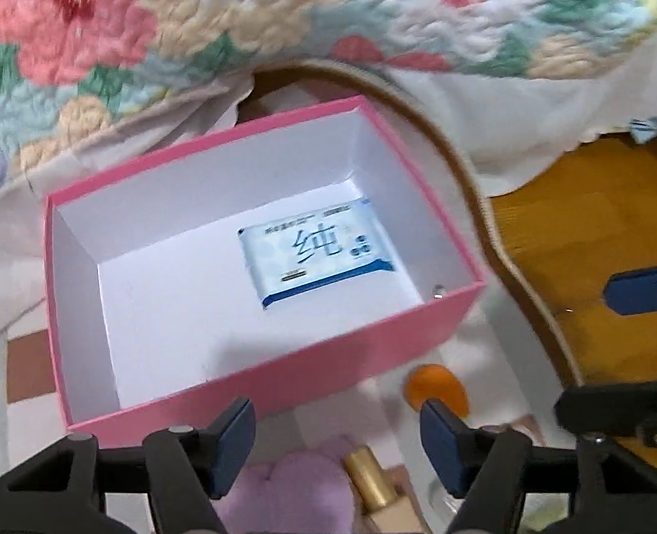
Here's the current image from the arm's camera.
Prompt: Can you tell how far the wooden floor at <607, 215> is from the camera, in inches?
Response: 18.9 inches from the camera.

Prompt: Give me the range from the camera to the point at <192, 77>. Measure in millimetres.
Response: About 361 millimetres.

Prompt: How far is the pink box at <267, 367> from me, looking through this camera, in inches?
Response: About 10.0 inches from the camera.

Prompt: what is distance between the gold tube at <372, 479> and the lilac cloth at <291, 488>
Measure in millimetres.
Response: Somewhere around 56 millimetres.

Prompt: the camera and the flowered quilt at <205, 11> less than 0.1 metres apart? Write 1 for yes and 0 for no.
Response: 0

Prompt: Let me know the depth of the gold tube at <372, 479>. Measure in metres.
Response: The camera is 0.291 metres from the gold tube at <372, 479>.

